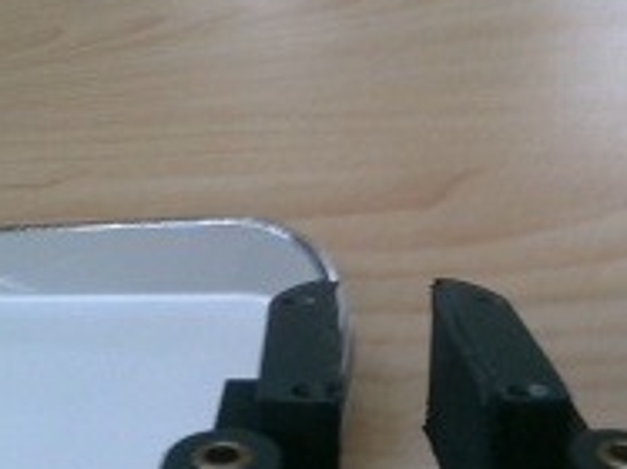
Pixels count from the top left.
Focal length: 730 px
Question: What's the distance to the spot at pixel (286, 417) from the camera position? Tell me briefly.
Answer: Roughly 7.4 cm from the viewpoint.

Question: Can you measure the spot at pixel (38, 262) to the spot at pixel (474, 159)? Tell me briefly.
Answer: About 11.8 cm, straight-line.

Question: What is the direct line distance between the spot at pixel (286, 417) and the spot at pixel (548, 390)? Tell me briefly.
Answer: roughly 2.7 cm

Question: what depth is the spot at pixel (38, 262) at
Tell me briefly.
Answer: Estimated at 18.9 cm.

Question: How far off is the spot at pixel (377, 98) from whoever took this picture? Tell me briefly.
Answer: Approximately 22.6 cm.

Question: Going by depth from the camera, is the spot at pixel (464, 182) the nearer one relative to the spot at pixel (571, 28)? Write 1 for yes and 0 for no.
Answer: 1

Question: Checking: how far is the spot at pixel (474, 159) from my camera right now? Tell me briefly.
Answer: Roughly 19.8 cm.

